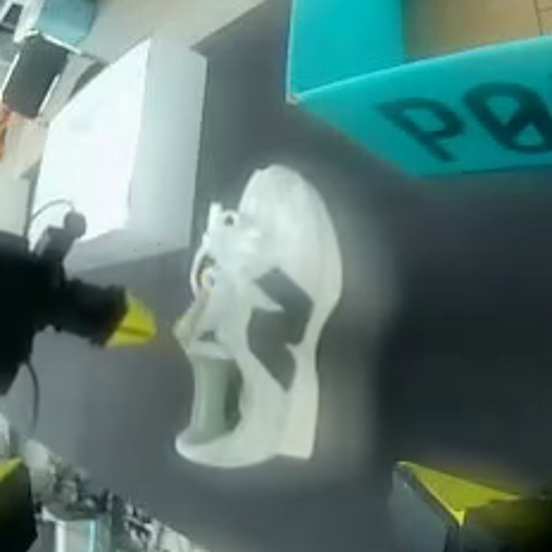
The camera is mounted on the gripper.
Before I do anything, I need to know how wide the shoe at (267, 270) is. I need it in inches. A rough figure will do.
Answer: 5 inches.
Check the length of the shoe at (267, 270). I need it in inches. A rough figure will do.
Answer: 11 inches.
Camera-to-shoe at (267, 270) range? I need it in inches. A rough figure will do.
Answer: 17 inches.
